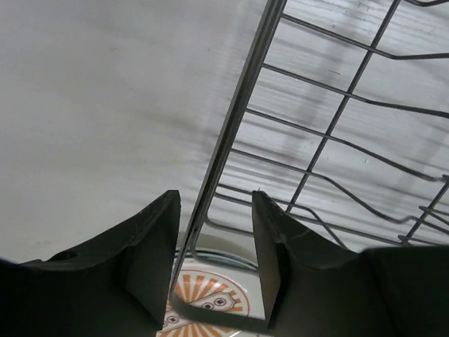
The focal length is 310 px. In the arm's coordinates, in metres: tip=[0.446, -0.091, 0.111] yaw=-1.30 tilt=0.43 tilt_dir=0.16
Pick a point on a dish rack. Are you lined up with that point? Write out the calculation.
Dish rack: pixel (438, 225)
Spot straight below the gripper: (211, 128)
Gap right in the image ≈ 0.209 m
Gap up in the image ≈ -0.102 m
Image right, in the arm's axes = (cos(yaw), sin(yaw)) = (cos(-1.30), sin(-1.30)) = (0.267, -0.964)
Image up, in the arm's axes = (-sin(yaw), cos(yaw)) = (0.964, 0.267)
Move = gap right × image right + gap up × image up = 0.209 × (0.267, -0.964) + (-0.102) × (0.964, 0.267) = (-0.043, -0.229) m
Target = tip + move = (0.446, -0.091) + (-0.043, -0.229) = (0.403, -0.320) m
Length of the move = √((-0.043)² + (-0.229)²) = 0.233 m
Lined up (within 0.02 m)? 0.233 ≥ 0.02, so no
